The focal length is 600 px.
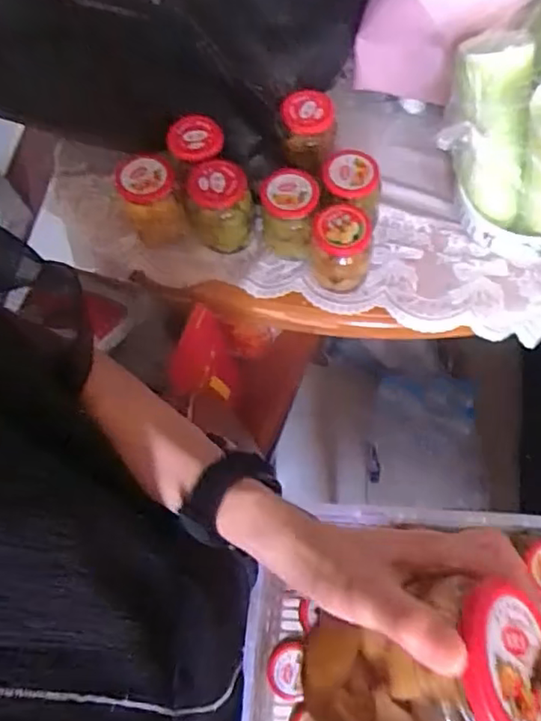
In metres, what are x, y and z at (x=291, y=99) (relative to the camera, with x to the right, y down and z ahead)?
(0.032, -0.350, 0.807)

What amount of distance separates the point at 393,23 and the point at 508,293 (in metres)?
0.383

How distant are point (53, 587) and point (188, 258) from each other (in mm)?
659

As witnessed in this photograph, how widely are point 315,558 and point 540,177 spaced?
0.563 m

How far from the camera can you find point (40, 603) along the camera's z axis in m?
0.257

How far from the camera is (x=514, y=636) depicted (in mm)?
261

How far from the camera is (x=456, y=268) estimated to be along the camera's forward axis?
823 millimetres

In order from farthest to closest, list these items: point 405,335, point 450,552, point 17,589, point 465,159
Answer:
point 405,335
point 465,159
point 450,552
point 17,589

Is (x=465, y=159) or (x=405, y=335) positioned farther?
(x=405, y=335)

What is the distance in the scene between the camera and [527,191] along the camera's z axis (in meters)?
0.692

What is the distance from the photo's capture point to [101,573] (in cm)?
29.7

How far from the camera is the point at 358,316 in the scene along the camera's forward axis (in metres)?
0.811

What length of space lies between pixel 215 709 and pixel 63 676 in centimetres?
26.2

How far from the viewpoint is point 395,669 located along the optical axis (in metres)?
0.270

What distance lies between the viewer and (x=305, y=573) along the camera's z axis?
30.6 centimetres

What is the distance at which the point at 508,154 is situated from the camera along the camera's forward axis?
2.190 ft

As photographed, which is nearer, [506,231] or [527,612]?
[527,612]

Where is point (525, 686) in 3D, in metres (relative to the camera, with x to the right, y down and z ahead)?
(0.114, 0.145, 0.253)

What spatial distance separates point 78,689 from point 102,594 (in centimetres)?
3.9

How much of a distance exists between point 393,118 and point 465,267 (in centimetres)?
29.8

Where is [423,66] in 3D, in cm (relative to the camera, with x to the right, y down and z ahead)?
(21.3, -40.7, 80.7)

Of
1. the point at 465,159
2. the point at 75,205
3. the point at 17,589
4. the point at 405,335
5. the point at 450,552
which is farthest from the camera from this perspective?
the point at 75,205

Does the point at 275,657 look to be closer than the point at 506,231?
No
